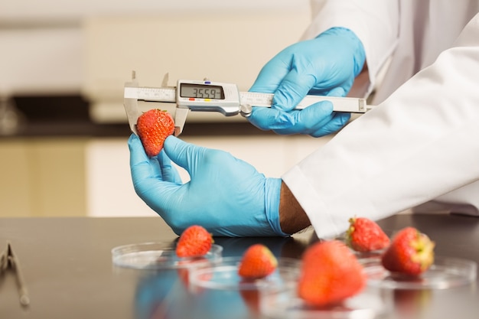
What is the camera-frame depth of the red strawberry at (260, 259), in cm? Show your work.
Opposite edges: (239, 263), (277, 263)
Actual size across the view ≈ 2.5 cm
Apparent size = 277 - 239 = 38 px
Focal length ≈ 980 px
Distance from the camera = focal length · actual size / apparent size = 980 · 2.5 / 38 = 64.5 cm
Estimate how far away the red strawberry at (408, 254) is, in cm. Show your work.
Opposite edges: (381, 257), (433, 257)
Actual size across the view ≈ 3.5 cm
Apparent size = 433 - 381 = 52 px
Distance from the camera = focal length · actual size / apparent size = 980 · 3.5 / 52 = 66.0 cm
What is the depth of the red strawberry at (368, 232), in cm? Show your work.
Opposite edges: (346, 239), (389, 239)
Actual size across the view ≈ 3.3 cm
Apparent size = 389 - 346 = 43 px
Distance from the camera = focal length · actual size / apparent size = 980 · 3.3 / 43 = 75.2 cm
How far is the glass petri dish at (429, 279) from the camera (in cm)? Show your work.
Opposite edges: (364, 271), (476, 271)
Actual size across the view ≈ 7.6 cm
Apparent size = 476 - 364 = 112 px
Distance from the camera = focal length · actual size / apparent size = 980 · 7.6 / 112 = 66.5 cm
